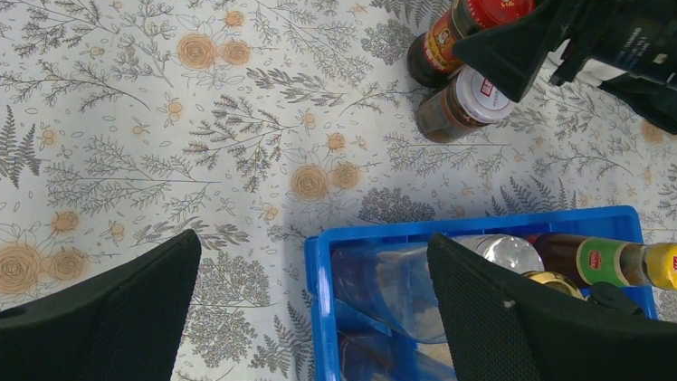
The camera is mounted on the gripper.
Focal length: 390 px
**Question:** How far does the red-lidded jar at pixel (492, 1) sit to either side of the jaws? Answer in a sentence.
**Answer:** The horizontal offset in the image from the tool tip to the red-lidded jar at pixel (492, 1) is 15.1 centimeters to the right.

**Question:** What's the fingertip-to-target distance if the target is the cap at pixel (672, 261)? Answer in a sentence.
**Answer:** Right now, the cap at pixel (672, 261) is 26.8 centimeters from the gripper tips.

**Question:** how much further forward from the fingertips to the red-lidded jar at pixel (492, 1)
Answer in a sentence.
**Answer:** The gripper's remaining advance to be level with the red-lidded jar at pixel (492, 1) is 25.8 centimeters.

